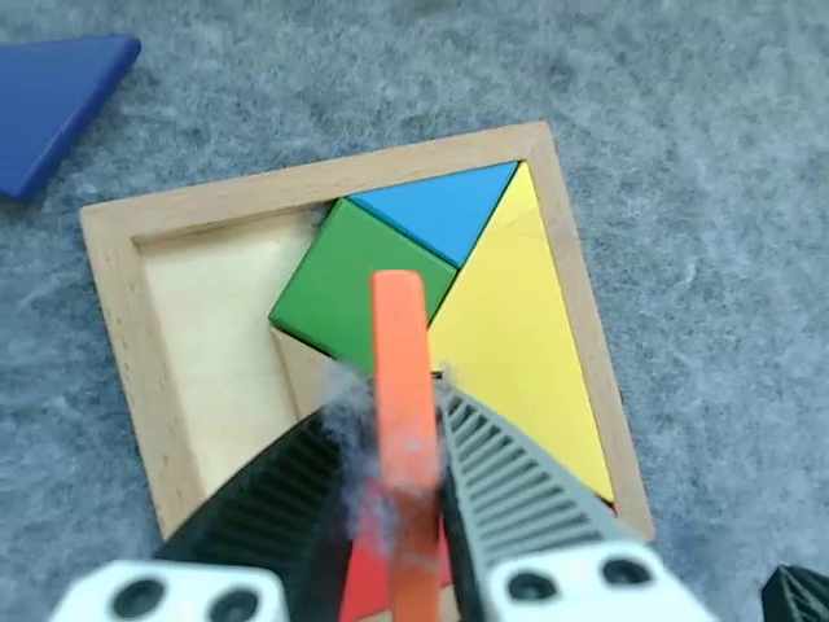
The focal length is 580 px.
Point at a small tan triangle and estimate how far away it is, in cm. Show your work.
Pixel: (306, 366)
Edges: (286, 373), (331, 360)
Apparent size = sqrt((331 - 286)^2 + (373 - 360)^2) = 47 px
True size: about 1.2 cm
Distance = focal length * true size / apparent size = 580 * 1.2 / 47 = 14.8 cm
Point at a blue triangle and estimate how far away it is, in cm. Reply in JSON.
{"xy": [56, 83], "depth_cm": 13.0}
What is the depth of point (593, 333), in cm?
15.8
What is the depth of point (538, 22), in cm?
17.0
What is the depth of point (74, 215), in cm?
13.7
